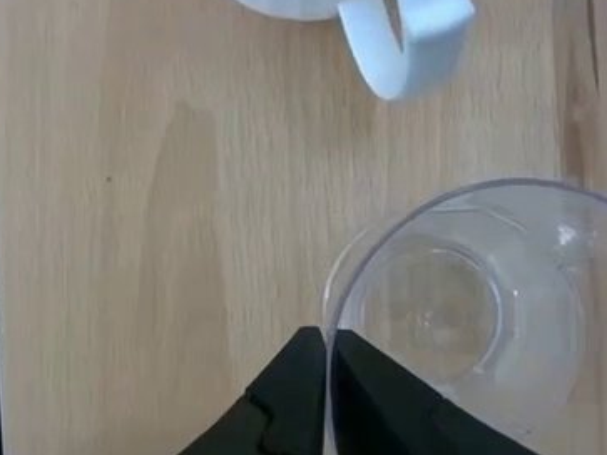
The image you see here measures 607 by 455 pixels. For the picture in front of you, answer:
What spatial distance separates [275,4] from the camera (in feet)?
0.529

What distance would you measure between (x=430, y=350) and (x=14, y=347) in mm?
154

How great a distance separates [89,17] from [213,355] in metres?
0.132

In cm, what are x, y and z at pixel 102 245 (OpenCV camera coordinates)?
(-7.5, 0.7, 19.8)

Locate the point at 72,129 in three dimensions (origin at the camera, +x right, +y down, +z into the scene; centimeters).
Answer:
(-8.5, -3.6, 19.7)

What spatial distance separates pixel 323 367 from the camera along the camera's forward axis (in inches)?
3.37

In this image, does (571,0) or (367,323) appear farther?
(571,0)

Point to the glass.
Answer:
[519, 322]

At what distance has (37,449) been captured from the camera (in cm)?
20.0

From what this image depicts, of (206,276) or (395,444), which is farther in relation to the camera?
(206,276)

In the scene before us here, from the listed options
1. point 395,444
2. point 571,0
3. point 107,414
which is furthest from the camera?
point 571,0

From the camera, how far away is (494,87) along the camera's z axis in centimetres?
20.0

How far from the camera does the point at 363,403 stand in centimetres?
7.6

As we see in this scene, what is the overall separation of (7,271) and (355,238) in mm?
130

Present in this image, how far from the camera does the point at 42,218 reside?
19.7 centimetres

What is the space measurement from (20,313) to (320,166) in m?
0.125

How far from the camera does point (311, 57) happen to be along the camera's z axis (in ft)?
0.651

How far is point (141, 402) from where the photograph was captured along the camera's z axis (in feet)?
0.656
